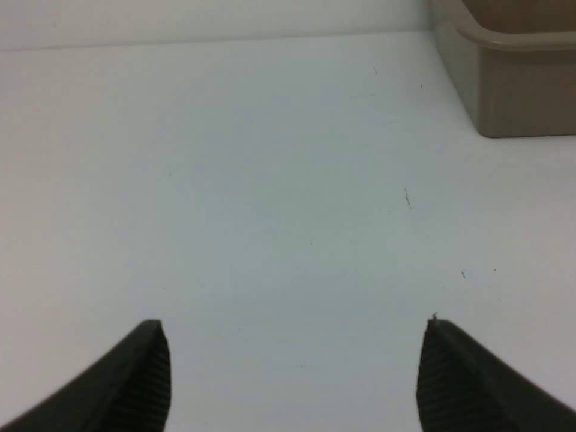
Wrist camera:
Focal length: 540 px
Question: closest to cam between point (471, 340) and the bin at (551, 90)?
Answer: Point (471, 340), by the look of it.

Question: Could you estimate how far point (186, 295) is from the camera, in metres?
Answer: That's 0.31 m.

Question: how far is it point (83, 145) to the bin at (551, 90)
I need it in metres.
Answer: I'd say 0.35 m.

